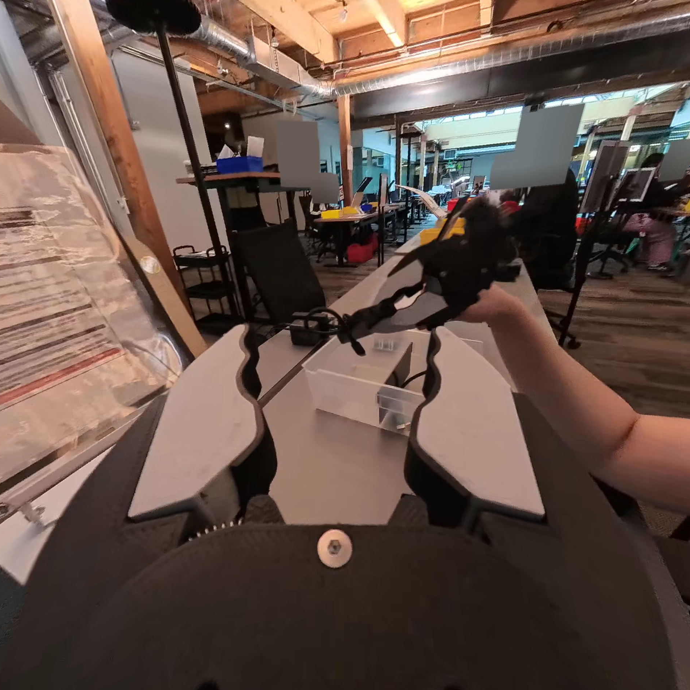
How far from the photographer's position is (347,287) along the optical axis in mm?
3742

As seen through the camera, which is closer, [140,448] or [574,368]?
[140,448]

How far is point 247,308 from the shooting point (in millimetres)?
2754

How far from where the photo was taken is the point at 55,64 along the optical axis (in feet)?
9.88

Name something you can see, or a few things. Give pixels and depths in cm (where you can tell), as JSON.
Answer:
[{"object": "black chair", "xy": [274, 272], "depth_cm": 110.9}, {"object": "grey table", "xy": [335, 468], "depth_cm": 44.0}, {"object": "black divider", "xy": [403, 366], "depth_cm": 59.0}, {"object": "plastic-covered board", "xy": [52, 298], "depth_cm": 31.5}, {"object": "clear plastic bin", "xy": [350, 385]}, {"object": "black power adapter", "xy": [306, 332], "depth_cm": 78.6}]

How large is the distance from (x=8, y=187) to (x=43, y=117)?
13.496ft

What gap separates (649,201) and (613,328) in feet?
7.08

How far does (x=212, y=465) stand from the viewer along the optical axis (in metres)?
0.07

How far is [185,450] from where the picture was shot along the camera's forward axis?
0.231 feet

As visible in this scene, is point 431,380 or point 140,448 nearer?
point 140,448

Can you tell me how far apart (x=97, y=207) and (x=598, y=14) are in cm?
667.7

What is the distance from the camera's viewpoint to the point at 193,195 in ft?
16.26

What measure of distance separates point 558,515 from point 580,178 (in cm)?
662.6

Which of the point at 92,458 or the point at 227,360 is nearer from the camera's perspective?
the point at 227,360

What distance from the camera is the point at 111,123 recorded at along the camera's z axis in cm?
221.8

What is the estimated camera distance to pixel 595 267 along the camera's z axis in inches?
148.41

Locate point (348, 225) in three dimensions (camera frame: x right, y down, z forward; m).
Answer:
(0.049, -1.942, 4.733)

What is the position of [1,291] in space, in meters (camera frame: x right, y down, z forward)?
(-0.335, -0.052, 0.284)
